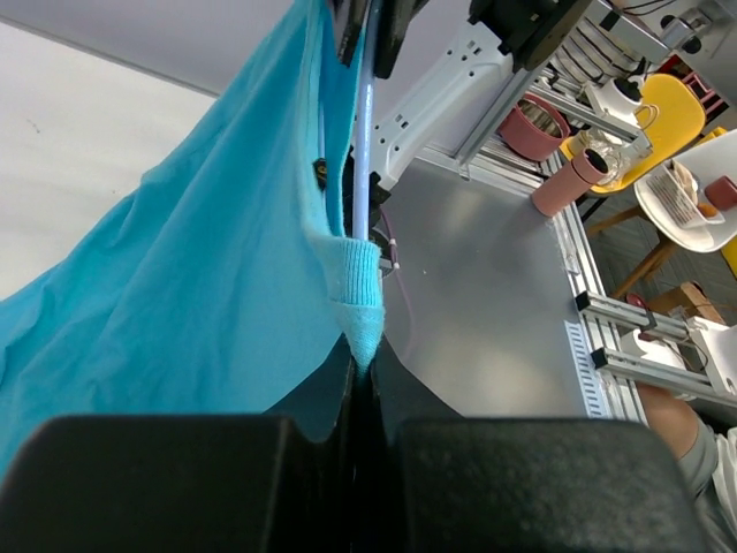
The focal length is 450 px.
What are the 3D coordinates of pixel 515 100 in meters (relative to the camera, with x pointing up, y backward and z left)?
(0.314, -0.780, -0.253)

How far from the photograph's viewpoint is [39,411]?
1.253 ft

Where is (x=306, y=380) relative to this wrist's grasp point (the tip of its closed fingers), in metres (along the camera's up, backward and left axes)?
(-0.003, 0.051, 0.012)

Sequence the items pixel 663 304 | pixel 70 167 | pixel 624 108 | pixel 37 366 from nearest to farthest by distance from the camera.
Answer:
pixel 37 366
pixel 70 167
pixel 624 108
pixel 663 304

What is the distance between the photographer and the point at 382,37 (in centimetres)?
11.7

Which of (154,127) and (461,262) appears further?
(461,262)

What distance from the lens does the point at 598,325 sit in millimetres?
780

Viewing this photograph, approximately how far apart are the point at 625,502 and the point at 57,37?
854mm

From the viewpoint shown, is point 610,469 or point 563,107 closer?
point 610,469

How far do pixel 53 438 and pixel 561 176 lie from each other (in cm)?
93.2

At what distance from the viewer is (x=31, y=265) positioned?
1.500 ft

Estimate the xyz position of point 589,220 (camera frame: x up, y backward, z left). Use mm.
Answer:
(327, -2432, -1192)

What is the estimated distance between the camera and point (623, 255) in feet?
8.312

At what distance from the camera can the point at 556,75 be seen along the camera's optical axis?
4.145 feet

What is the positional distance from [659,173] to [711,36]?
1409 mm

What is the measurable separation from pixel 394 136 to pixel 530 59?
160 millimetres

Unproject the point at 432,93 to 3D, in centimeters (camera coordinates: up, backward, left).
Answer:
(20.2, -48.3, -6.7)

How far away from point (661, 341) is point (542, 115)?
21.81 inches

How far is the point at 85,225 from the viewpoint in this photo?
1.651ft

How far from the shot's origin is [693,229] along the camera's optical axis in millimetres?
1849

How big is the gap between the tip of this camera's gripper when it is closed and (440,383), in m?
0.459

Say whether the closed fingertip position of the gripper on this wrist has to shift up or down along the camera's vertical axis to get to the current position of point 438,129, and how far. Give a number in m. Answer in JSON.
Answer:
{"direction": "up", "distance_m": 0.188}

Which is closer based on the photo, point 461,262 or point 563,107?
point 461,262

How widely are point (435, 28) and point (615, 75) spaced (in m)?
0.834

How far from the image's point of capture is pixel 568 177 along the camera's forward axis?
2.753ft

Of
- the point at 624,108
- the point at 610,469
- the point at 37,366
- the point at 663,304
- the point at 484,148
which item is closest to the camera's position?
the point at 610,469

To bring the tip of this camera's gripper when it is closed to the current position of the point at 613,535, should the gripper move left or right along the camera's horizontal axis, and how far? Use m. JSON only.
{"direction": "right", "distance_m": 0.018}
